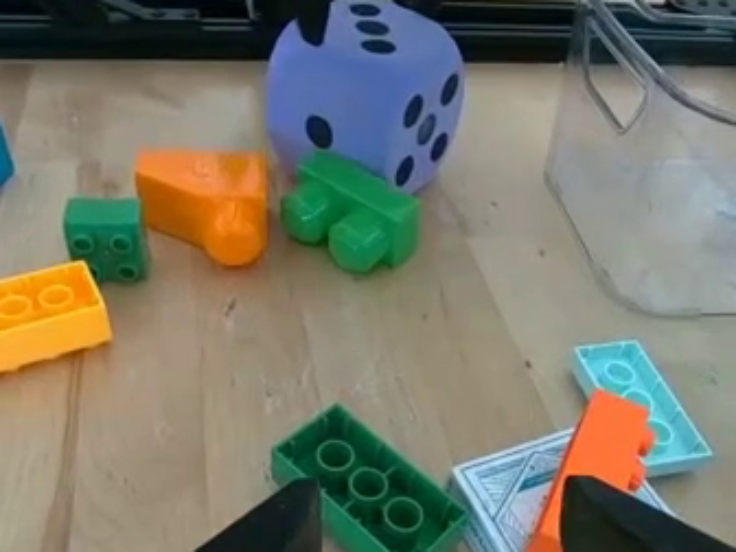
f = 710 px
(1) Pushing the purple die at (364,93) in a straight line until it touches the dark green brick at (101,226): which way does the purple die at (364,93) travel in the camera's view, left or right?
Solution: Left.
(2) Nudge the purple die at (364,93) a little leftward in the picture: are the orange brick at (200,189) and the purple die at (364,93) then further apart or closer together?
Solution: Closer together.
(3) If a hand at the photo's centre retreats from the dark green brick at (101,226), does it go left or right?
Solution: Right.
(4) If the arm reached for the image centre instead of the orange brick at (200,189), which way would it need to shift to reach the orange brick at (200,189), right or left?
Solution: Left.
